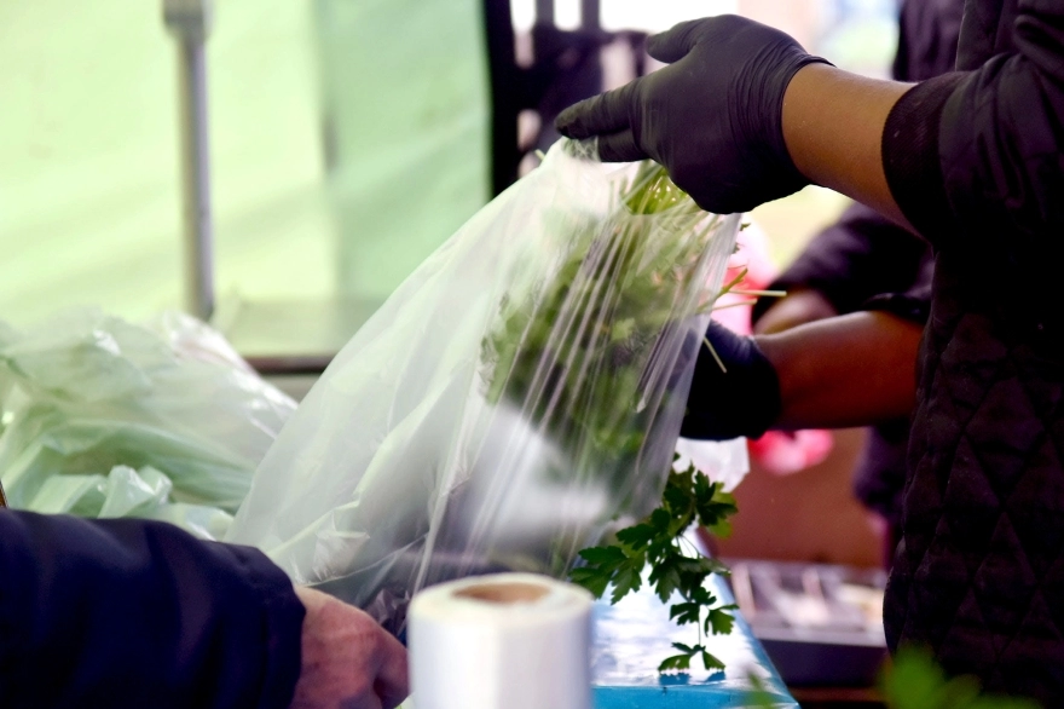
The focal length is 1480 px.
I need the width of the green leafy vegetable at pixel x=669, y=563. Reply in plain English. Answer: 10.7 centimeters wide.
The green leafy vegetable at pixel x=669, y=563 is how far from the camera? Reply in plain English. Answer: Its depth is about 100.2 centimeters.
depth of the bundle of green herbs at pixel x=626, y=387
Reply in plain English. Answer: Estimated at 101.9 centimeters.
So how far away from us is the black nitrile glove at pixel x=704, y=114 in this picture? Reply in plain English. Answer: Estimated at 97.0 centimeters.
